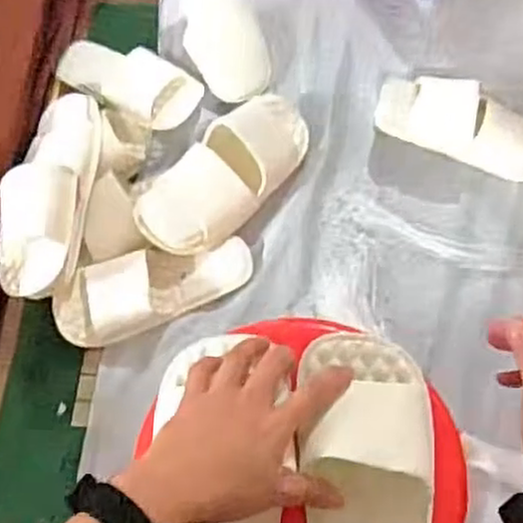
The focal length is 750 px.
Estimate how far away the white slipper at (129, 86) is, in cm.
104.5
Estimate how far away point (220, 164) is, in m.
0.900
